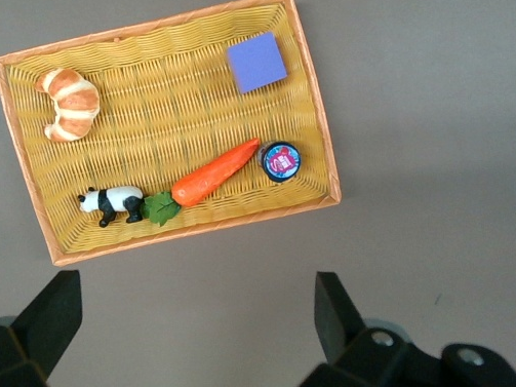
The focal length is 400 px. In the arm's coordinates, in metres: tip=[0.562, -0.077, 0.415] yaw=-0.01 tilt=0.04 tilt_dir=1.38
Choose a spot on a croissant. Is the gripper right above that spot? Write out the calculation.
Croissant: pixel (74, 94)
Where the gripper would land: (214, 177)
Gap right in the image: about -0.180 m
Gap up in the image: about 0.114 m
Image right, in the arm's axes = (cos(yaw), sin(yaw)) = (cos(-0.01), sin(-0.01)) = (1.000, -0.010)
Image up, in the arm's axes = (-sin(yaw), cos(yaw)) = (0.010, 1.000)
Move = gap right * image right + gap up * image up = -0.180 * (1.000, -0.010) + 0.114 * (0.010, 1.000) = (-0.179, 0.116) m
New position = tip + move = (0.562, -0.077) + (-0.179, 0.116) = (0.383, 0.039) m
Length of the move = sqrt((-0.179)^2 + 0.116^2) = 0.213 m
Lined up (within 0.02 m)? 0.213 >= 0.02, so no
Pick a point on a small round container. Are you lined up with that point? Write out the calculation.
Small round container: pixel (279, 158)
Where the gripper would land: (214, 177)
Gap right in the image: about 0.082 m
Gap up in the image: about 0.029 m
Image right, in the arm's axes = (cos(yaw), sin(yaw)) = (cos(-0.01), sin(-0.01)) = (1.000, -0.010)
Image up, in the arm's axes = (-sin(yaw), cos(yaw)) = (0.010, 1.000)
Move = gap right * image right + gap up * image up = 0.082 * (1.000, -0.010) + 0.029 * (0.010, 1.000) = (0.082, 0.028) m
New position = tip + move = (0.562, -0.077) + (0.082, 0.028) = (0.644, -0.049) m
Length of the move = sqrt(0.082^2 + 0.028^2) = 0.087 m
Lined up (within 0.02 m)? 0.087 >= 0.02, so no
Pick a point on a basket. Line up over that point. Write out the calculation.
Basket: pixel (174, 110)
Where the gripper would land: (214, 177)
Gap right in the image: about -0.055 m
Gap up in the image: about 0.093 m
Image right, in the arm's axes = (cos(yaw), sin(yaw)) = (cos(-0.01), sin(-0.01)) = (1.000, -0.010)
Image up, in the arm's axes = (-sin(yaw), cos(yaw)) = (0.010, 1.000)
Move = gap right * image right + gap up * image up = -0.055 * (1.000, -0.010) + 0.093 * (0.010, 1.000) = (-0.054, 0.094) m
New position = tip + move = (0.562, -0.077) + (-0.054, 0.094) = (0.508, 0.017) m
Length of the move = sqrt((-0.054)^2 + 0.094^2) = 0.108 m
Already lined up (within 0.02 m)? 0.108 >= 0.02, so no
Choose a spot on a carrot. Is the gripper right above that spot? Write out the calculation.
Carrot: pixel (195, 186)
Where the gripper would land: (214, 177)
Gap right in the image: about -0.026 m
Gap up in the image: about -0.011 m
Image right, in the arm's axes = (cos(yaw), sin(yaw)) = (cos(-0.01), sin(-0.01)) = (1.000, -0.010)
Image up, in the arm's axes = (-sin(yaw), cos(yaw)) = (0.010, 1.000)
Move = gap right * image right + gap up * image up = -0.026 * (1.000, -0.010) + (-0.011) * (0.010, 1.000) = (-0.026, -0.011) m
New position = tip + move = (0.562, -0.077) + (-0.026, -0.011) = (0.536, -0.088) m
Length of the move = sqrt((-0.026)^2 + (-0.011)^2) = 0.028 m
Lined up (within 0.02 m)? 0.028 >= 0.02, so no
